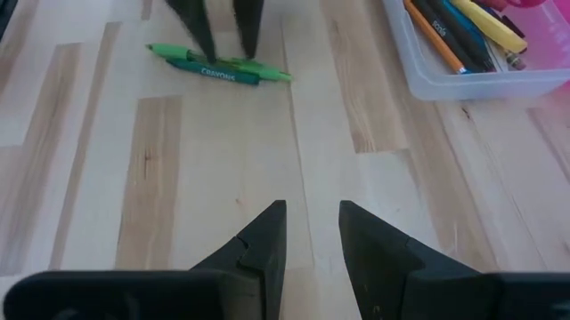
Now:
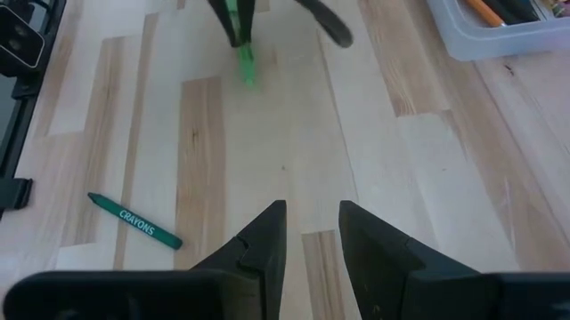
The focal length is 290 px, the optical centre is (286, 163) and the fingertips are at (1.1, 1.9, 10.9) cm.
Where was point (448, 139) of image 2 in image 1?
[404, 180]
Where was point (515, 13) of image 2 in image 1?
[473, 59]
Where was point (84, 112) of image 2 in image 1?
[25, 124]
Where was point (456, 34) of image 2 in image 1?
[417, 76]
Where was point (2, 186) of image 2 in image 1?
out of view
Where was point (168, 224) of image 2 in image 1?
[108, 254]
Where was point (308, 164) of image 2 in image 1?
[263, 198]
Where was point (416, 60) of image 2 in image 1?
[380, 95]
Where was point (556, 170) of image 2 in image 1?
[501, 217]
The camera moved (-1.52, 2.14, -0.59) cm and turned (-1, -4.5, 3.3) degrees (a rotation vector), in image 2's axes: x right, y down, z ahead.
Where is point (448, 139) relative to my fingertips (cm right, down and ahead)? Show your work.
In image 1: (404, 180)
Lens distortion: small
Corrected for the turn = (404, 180) rotated by (1, 4.5, -3.3) degrees = (432, 168)
Disparity in y = 168 - 139 = 29 px
Pixels from centre = 168 - 163 = 5 px
Depth = (focal length * move down - pixels from centre * move ahead) / disparity = (290 * 2.14 - 5 * (-0.59)) / 29 = (620.6 - (-2.95)) / 29 = 623.55 / 29 = 21.5 cm
Right of the camera = (x - centre x) * depth / focal length = (448 - 286) * 21.5 / 290 = 12.0 cm
Down from the camera = (y - centre y) * depth / focal length = (139 - 163) * 21.5 / 290 = -1.8 cm
Offset = (right, down, depth) - fingertips = (12.0, -1.8, 21.5) - (1.1, 1.9, 10.9) = (10.9, -3.7, 10.6) cm
Between the fingers? no
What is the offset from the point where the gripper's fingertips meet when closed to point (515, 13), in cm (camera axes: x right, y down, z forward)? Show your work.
In image 1: (473, 59)
Lens distortion: small
Corrected for the turn = (473, 59) rotated by (1, 4.5, -3.3) degrees = (501, 35)
Disparity in y = 35 - 13 = 22 px
Pixels from centre = 35 - 163 = -128 px
Depth = (focal length * move down - pixels from centre * move ahead) / disparity = (290 * 2.14 - (-128) * (-0.59)) / 22 = (620.6 - 75.52) / 22 = 545.08 / 22 = 24.8 cm
Right of the camera: about 19.8 cm
Down from the camera: about -13.0 cm
Offset = (right, down, depth) - fingertips = (19.8, -13.0, 24.8) - (1.1, 1.9, 10.9) = (18.7, -14.9, 13.9) cm
Between the fingers? no
